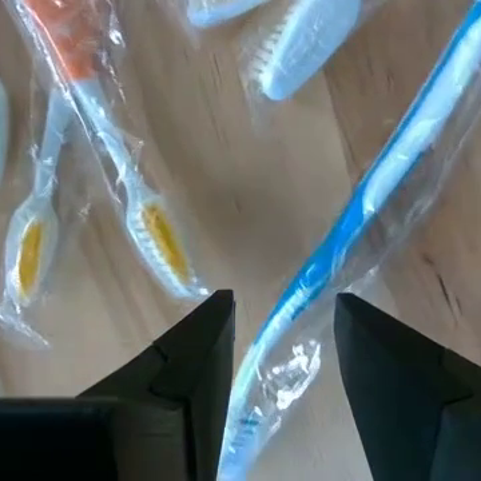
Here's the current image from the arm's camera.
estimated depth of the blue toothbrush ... 5 inches
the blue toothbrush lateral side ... right
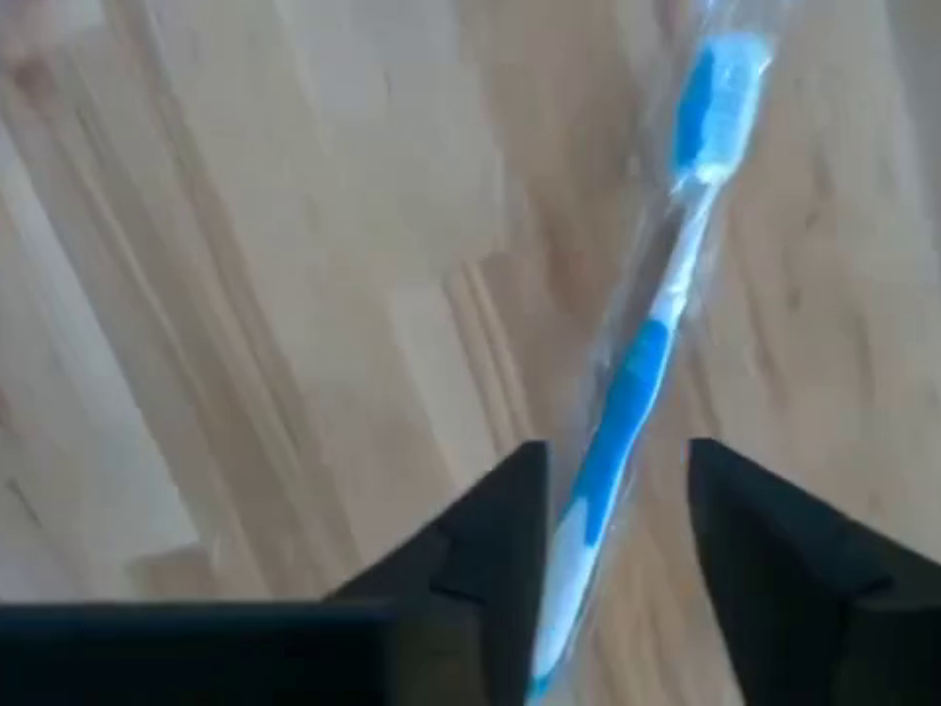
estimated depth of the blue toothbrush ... 5 inches
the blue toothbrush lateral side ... right
